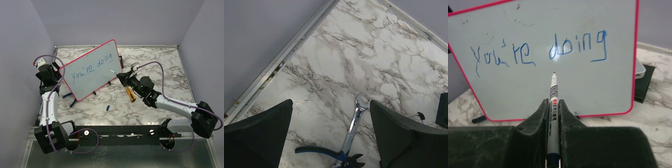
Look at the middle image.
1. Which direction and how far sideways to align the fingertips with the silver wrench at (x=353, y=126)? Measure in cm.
Right: 4.7 centimetres.
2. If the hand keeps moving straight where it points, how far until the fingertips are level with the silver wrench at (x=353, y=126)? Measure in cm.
5.8 centimetres.
